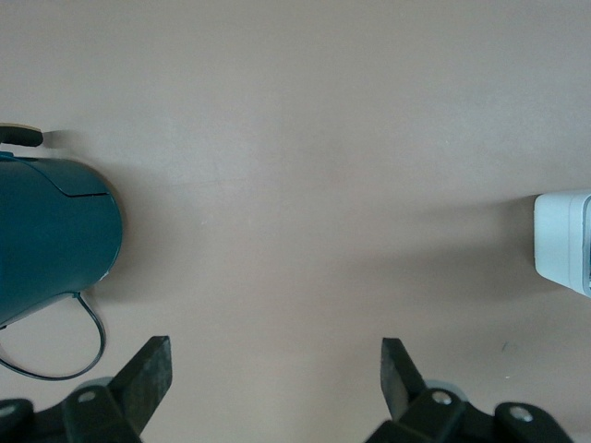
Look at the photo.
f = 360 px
Operator: Tell me how far into the scene the point at (573, 353) sits, measured from the camera. Roughly is fine.
Robot: ~63 cm
Operator: dist the point at (534, 364) to the point at (63, 233)? Roughly is fine.
Robot: ~78 cm
Operator: Which is further into the scene, the point at (511, 272) or the point at (63, 233)?
Robot: The point at (511, 272)
Operator: Less than 100 cm between the lens and the point at (505, 86)?
Robot: Yes
